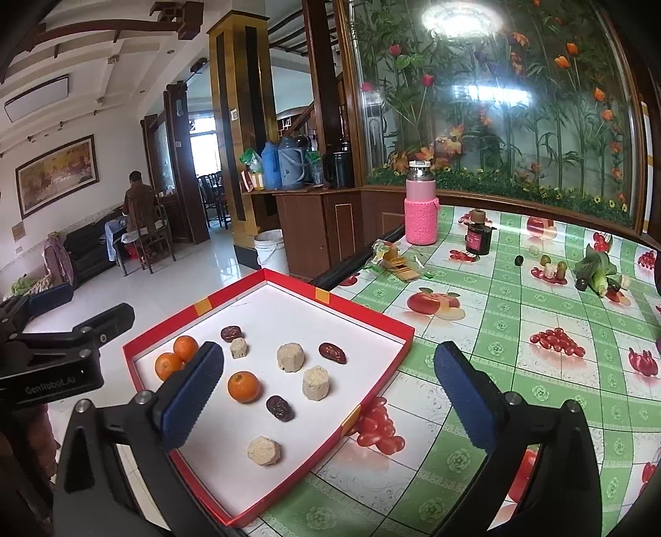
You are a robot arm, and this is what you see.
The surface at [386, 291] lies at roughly 0.395 m from the camera.
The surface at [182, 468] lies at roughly 0.133 m from the camera.
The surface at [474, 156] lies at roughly 1.085 m from the camera.
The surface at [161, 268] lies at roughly 2.667 m from the camera.
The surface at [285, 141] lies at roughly 1.510 m from the camera.
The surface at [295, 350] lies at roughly 0.250 m from the camera.
